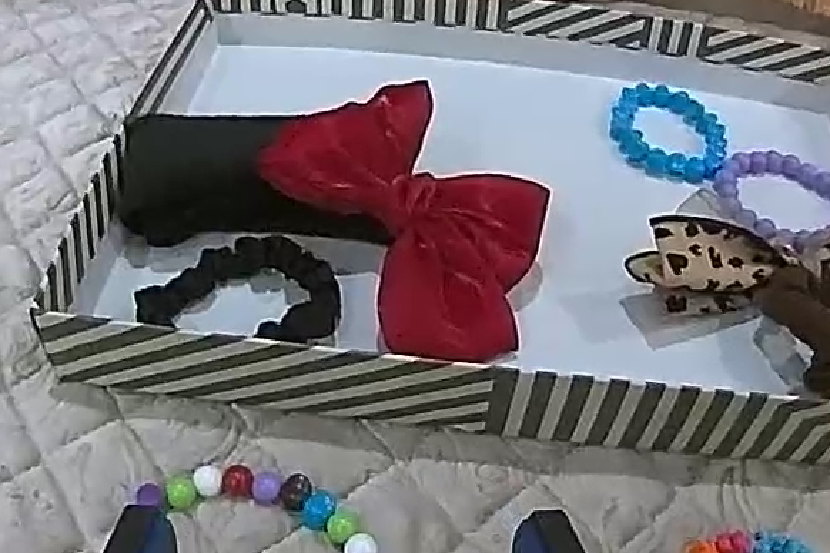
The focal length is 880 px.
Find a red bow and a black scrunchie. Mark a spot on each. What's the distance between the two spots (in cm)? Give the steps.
Red bow: pixel (465, 238), depth ≈ 30.3 cm
Black scrunchie: pixel (315, 315), depth ≈ 29.7 cm
Difference across the image ≈ 5.8 cm
Depth difference = 30.3 - 29.7 = 0.6 cm
Straight-line distance = √(difference across the image² + depth difference²) = √(5.8² + 0.6²) = 5.8 cm
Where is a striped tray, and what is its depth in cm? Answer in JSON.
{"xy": [505, 399], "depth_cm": 26.1}
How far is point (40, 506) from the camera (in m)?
0.263
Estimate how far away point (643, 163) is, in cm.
36.8
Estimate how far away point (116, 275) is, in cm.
32.7
